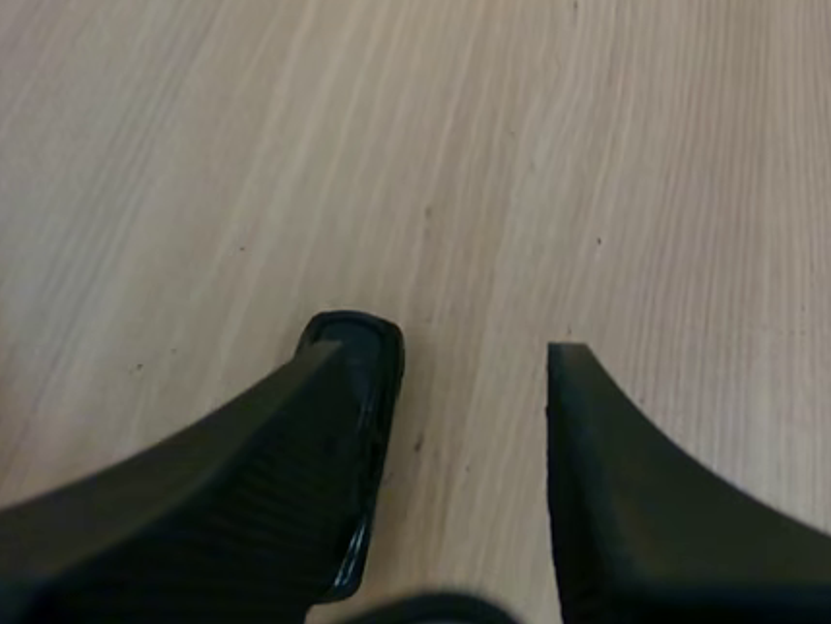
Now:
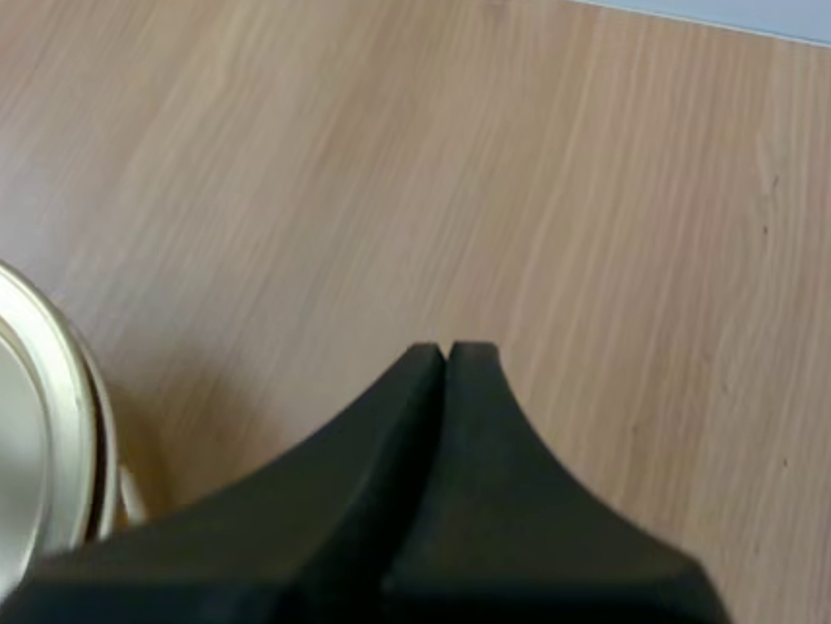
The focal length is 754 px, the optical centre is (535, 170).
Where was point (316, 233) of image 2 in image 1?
out of view
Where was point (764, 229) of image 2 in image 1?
[574, 4]
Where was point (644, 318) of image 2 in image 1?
[439, 93]
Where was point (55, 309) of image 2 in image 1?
out of view
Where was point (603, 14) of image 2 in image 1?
out of view
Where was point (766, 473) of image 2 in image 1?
[577, 252]
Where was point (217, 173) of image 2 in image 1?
out of view
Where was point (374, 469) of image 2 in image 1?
on the gripper
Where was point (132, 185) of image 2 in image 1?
out of view
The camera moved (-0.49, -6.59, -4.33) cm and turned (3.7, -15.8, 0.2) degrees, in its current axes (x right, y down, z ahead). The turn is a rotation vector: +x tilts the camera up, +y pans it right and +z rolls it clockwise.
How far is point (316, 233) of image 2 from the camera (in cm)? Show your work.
Same point in image 1: out of view, so can't triangulate
Depth ≈ 31.6 cm
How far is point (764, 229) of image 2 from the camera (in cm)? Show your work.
Same point in image 1: (574, 4)
Lens distortion: small
Without the rotation = (574, 4) rotated by (-3.7, 15.8, -0.2) degrees = (789, 47)
Shift in y = 47 - 229 = -182 px
Pixels from centre = 47 - 170 = -123 px
Depth = (focal length * move down - pixels from centre * move ahead) / shift = (754 * (-6.59) - (-123) * (-4.33)) / (-182) = (-4968.86 - 532.59) / (-182) = -5501.45 / (-182) = 30.2 cm
